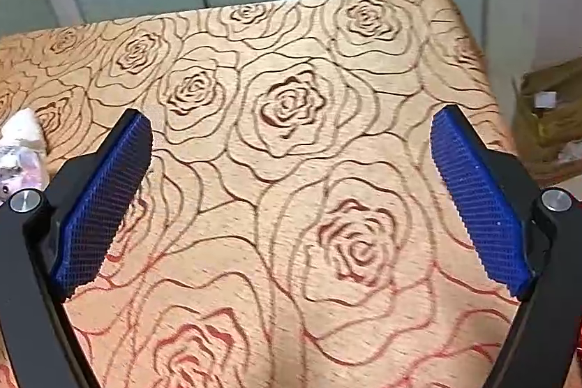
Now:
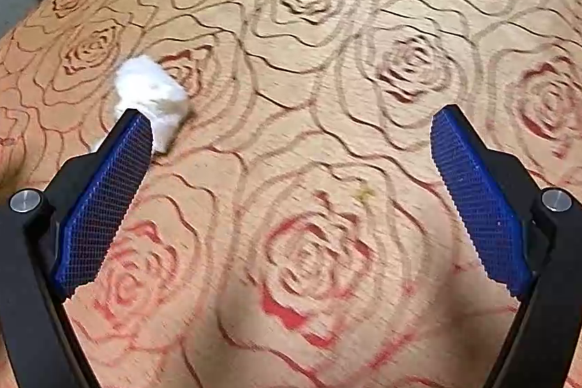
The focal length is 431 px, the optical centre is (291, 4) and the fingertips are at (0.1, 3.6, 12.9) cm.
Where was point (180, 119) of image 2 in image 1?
[43, 154]
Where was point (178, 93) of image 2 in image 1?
[43, 133]
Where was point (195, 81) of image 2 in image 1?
[56, 123]
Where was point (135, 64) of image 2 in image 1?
[19, 115]
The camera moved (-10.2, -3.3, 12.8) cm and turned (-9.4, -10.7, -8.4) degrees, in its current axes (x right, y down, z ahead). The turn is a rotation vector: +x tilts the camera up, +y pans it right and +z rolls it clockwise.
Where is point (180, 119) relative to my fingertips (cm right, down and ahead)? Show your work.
Same point in image 1: (43, 154)
Lens distortion: too large to triangulate
Depth by eye ≈ 25.6 cm
Right of the camera ≈ -7.0 cm
Down from the camera ≈ 7.2 cm
Offset = (right, down, depth) - fingertips = (-7.0, 7.2, 25.6) - (0.1, 3.6, 12.9) = (-7.1, 3.6, 12.7) cm
Would the fingertips close on that exact spot? no
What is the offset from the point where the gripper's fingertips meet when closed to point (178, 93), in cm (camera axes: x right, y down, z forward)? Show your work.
Same point in image 1: (43, 133)
Lens distortion: too large to triangulate
Depth by eye ≈ 25.6 cm
Right of the camera ≈ -7.0 cm
Down from the camera ≈ 5.5 cm
Offset = (right, down, depth) - fingertips = (-7.0, 5.5, 25.6) - (0.1, 3.6, 12.9) = (-7.1, 1.9, 12.7) cm
Would the fingertips close on that exact spot? no
